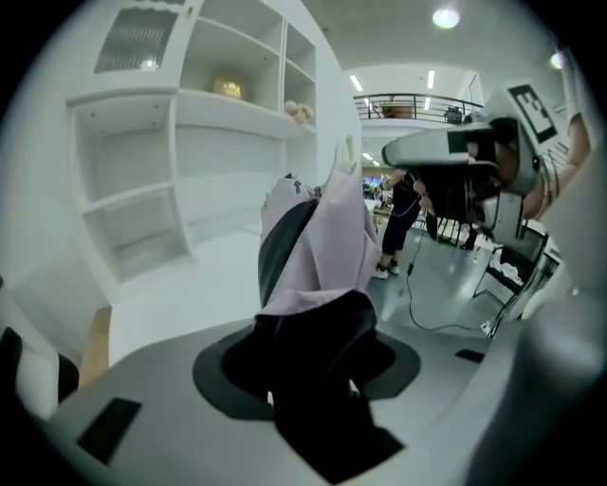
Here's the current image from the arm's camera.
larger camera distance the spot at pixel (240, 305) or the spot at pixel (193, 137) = spot at pixel (193, 137)
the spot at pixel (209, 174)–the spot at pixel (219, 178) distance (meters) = 0.054
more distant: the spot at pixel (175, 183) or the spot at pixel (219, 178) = spot at pixel (219, 178)
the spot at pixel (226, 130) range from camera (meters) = 0.509
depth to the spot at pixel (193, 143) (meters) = 0.424
